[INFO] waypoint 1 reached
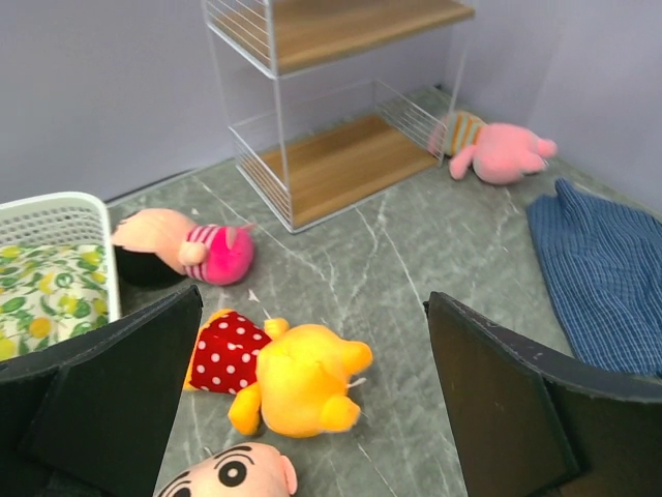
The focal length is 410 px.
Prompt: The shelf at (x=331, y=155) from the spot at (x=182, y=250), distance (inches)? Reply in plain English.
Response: They're about 13.1 inches apart.

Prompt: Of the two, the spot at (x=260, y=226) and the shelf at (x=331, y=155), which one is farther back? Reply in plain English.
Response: Probably the shelf at (x=331, y=155).

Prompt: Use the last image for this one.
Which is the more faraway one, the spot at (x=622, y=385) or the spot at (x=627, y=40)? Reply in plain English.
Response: That's the spot at (x=627, y=40).

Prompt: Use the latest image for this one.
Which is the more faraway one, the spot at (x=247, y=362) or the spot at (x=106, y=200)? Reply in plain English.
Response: The spot at (x=106, y=200).

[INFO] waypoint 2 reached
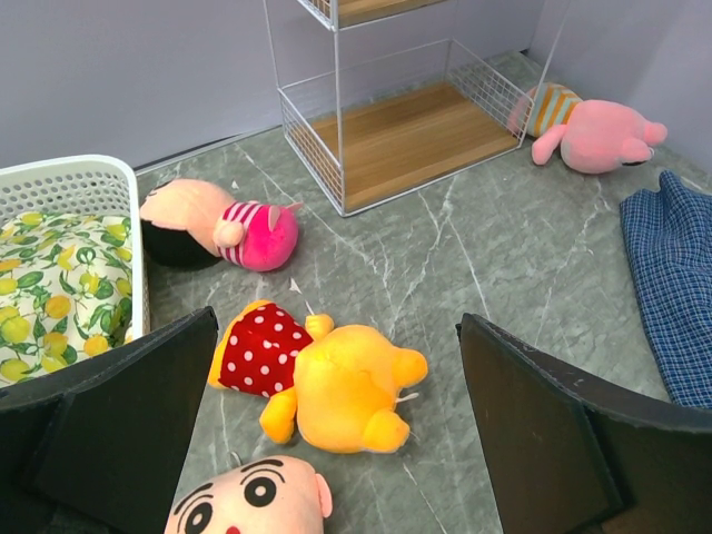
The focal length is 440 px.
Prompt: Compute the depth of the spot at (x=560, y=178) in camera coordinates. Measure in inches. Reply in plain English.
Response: Roughly 24.2 inches.

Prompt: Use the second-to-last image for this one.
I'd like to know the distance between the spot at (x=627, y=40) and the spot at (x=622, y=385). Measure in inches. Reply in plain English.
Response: Somewhere around 30.1 inches.

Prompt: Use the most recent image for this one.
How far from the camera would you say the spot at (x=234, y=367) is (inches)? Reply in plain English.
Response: Roughly 15.4 inches.

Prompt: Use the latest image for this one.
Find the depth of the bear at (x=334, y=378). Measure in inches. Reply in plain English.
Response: Roughly 14.0 inches.

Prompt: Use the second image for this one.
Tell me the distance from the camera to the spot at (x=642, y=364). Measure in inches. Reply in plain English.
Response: Looks like 17.7 inches.

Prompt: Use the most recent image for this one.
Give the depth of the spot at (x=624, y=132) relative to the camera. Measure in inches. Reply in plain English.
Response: Estimated at 21.8 inches.

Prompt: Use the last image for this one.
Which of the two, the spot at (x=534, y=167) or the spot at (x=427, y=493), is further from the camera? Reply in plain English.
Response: It would be the spot at (x=534, y=167).

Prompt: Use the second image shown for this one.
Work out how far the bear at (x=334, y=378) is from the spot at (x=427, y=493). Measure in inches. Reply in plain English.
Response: ~5.4 inches

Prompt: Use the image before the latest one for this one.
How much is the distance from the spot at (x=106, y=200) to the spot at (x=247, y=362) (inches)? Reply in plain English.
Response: approx 17.2 inches

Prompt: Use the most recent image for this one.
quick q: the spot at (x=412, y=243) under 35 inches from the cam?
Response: Yes.

